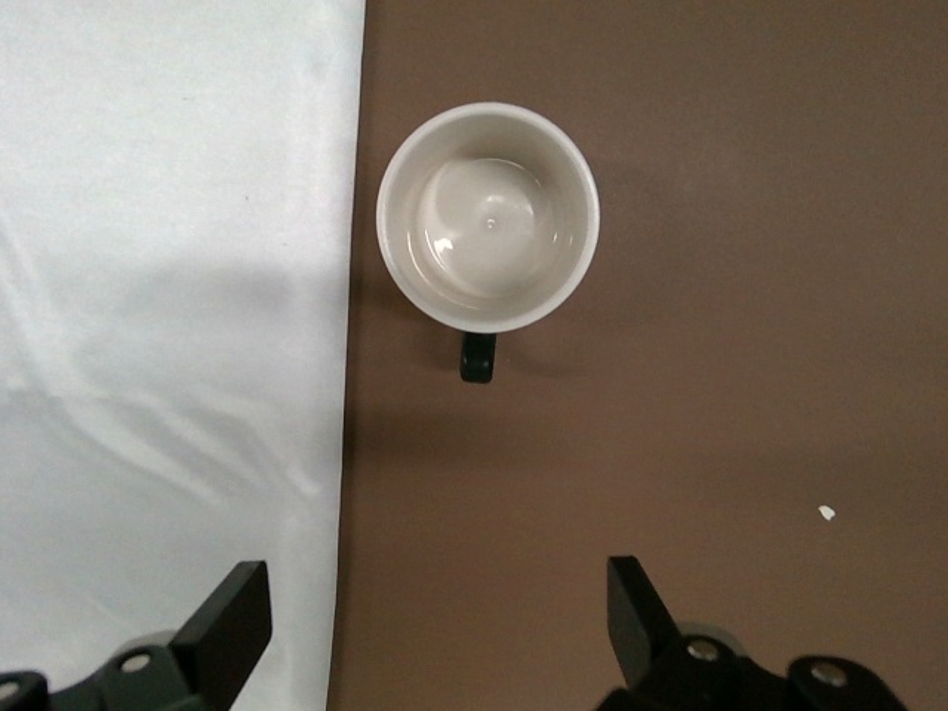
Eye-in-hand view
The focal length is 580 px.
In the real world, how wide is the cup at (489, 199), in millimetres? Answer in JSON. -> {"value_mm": 94}
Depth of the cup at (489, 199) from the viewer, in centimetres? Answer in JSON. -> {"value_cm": 32.1}
